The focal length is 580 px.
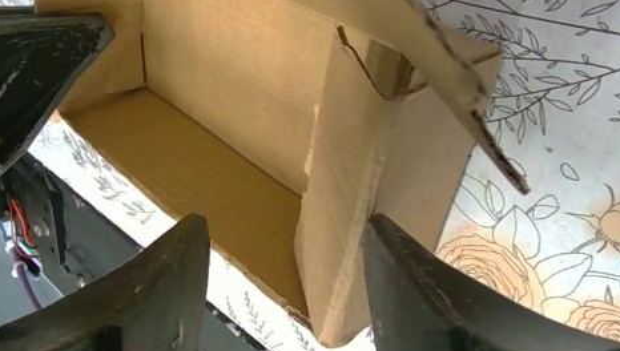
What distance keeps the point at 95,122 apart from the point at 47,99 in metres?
0.030

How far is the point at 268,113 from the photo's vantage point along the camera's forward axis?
0.235 meters

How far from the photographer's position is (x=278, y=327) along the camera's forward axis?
293 mm

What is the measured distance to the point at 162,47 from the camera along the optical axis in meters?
0.265

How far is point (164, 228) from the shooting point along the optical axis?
0.340m

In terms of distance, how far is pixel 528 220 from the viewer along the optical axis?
182 mm

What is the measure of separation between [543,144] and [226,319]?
215 millimetres

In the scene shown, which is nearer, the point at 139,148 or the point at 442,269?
the point at 442,269

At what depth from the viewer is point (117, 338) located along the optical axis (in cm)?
7.1

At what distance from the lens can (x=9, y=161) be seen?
23.6cm

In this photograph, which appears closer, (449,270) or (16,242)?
(449,270)

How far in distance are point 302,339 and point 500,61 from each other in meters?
0.172

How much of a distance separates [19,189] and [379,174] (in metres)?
0.415

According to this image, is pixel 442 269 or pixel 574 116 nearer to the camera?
pixel 442 269

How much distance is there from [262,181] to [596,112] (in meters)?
0.132

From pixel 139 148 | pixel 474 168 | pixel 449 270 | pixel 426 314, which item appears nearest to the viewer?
pixel 426 314

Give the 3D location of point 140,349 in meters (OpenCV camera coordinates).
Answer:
(-0.023, 0.024, 0.079)

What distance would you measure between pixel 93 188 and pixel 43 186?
0.239 ft

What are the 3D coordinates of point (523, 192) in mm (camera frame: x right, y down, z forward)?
(65, 5, 179)

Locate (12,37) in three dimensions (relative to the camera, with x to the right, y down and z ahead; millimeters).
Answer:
(-115, -53, 214)

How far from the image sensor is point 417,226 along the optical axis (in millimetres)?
182

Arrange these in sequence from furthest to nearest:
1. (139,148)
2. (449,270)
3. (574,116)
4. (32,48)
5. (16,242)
(16,242), (139,148), (32,48), (574,116), (449,270)

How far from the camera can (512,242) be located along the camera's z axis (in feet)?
0.617
